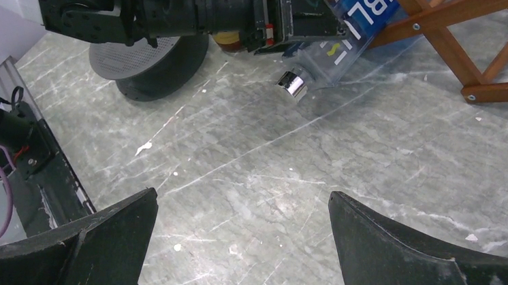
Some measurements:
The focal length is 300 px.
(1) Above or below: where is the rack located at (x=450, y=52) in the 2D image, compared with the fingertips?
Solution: above
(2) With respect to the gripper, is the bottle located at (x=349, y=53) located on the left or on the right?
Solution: right
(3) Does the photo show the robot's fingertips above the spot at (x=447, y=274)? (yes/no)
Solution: yes
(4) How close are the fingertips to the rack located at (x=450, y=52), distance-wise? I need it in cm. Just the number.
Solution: 30.0
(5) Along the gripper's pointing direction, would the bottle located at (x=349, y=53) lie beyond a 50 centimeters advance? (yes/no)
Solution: no
